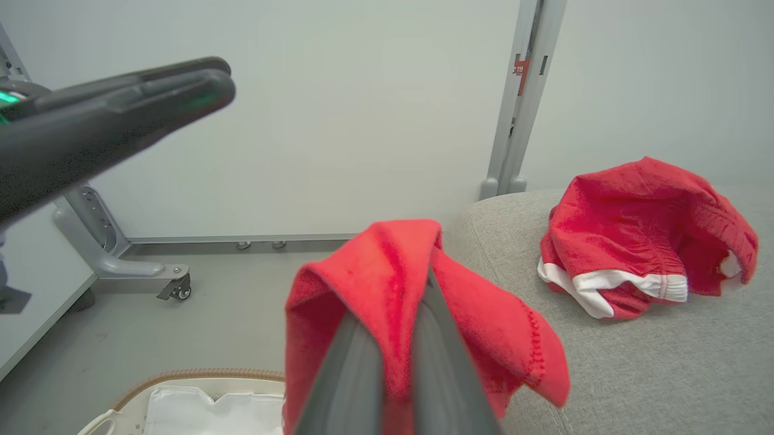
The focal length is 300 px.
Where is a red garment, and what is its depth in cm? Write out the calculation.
Position in the image: (649, 239)
Endpoints: (624, 164), (660, 302)
Size in pixels = √((660 − 624)² + (302 − 164)²) = 143 px
True size ≈ 11.6 cm
Depth = focal length × true size ÷ size in pixels = 300 × 11.6 ÷ 143 = 24.3 cm
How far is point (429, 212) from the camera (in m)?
0.748
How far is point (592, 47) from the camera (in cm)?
54.6
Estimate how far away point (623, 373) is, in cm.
20.8
